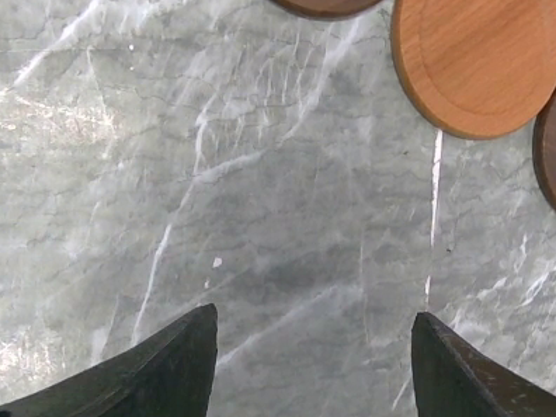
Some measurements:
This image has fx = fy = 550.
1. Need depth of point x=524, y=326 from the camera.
Approx. 10.7 inches.
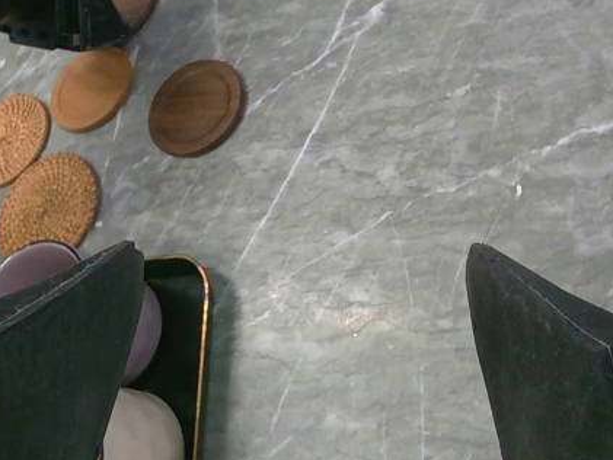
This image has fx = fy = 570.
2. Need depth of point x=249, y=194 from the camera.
Approx. 17.0 inches.
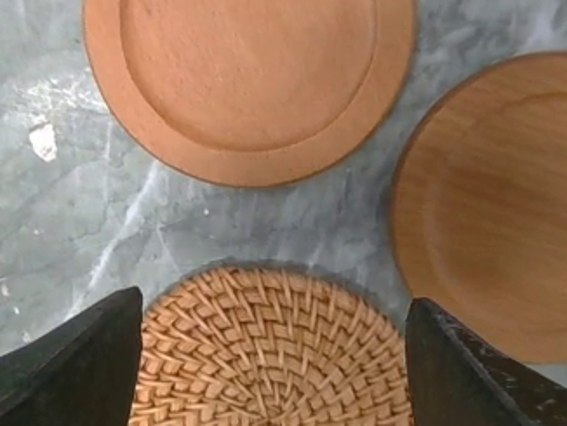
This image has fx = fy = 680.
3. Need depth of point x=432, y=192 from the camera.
Approx. 7.6 inches.
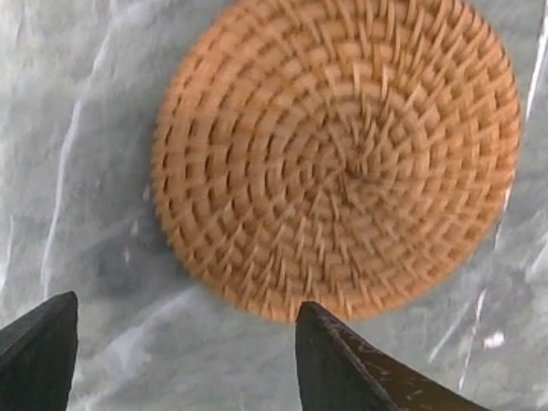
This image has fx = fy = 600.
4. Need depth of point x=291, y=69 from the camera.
Approx. 5.8 inches.
